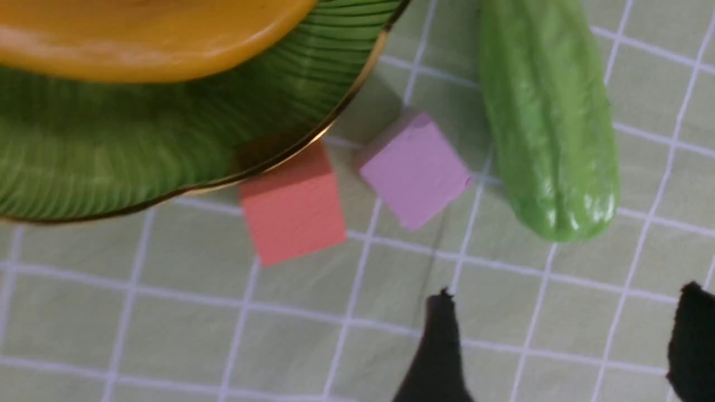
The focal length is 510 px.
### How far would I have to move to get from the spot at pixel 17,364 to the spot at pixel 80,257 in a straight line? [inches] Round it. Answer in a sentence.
I get 2 inches.

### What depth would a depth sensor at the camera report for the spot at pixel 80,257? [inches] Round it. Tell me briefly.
Roughly 8 inches from the viewpoint.

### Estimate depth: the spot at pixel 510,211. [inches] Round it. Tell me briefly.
10 inches.

